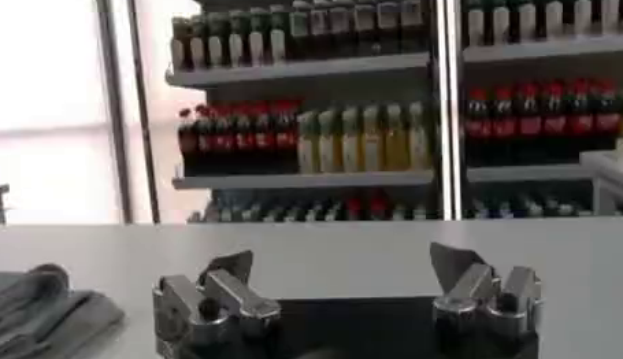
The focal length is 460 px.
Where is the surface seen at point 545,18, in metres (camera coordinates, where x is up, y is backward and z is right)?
(0.468, -1.266, 0.682)

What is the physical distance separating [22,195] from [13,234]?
2170 mm

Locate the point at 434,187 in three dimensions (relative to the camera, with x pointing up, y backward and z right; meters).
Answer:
(-0.022, -1.329, 0.366)

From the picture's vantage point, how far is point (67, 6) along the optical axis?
231.4cm

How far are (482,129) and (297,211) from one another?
66.9cm

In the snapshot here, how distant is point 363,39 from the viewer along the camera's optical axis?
141.7cm

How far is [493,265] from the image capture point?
1.575 feet

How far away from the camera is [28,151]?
254.8 centimetres

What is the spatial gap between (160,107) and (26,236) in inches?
63.31

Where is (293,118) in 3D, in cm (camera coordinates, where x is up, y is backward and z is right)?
(20.2, -150.2, -5.7)

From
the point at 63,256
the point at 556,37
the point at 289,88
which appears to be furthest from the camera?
the point at 289,88

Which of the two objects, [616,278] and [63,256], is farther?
[63,256]

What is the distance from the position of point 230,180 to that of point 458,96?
77.0 centimetres

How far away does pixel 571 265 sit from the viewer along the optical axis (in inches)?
18.26

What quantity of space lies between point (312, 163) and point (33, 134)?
184.9cm

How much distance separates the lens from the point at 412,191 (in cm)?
158.8

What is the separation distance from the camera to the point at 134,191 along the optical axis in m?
2.392

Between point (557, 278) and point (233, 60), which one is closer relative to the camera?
point (557, 278)

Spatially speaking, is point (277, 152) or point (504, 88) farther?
point (277, 152)

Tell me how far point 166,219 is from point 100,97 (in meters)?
0.714

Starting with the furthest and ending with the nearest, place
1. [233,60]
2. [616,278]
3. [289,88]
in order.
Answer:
[289,88], [233,60], [616,278]

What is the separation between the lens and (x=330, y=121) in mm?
1463

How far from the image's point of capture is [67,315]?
39.6 centimetres
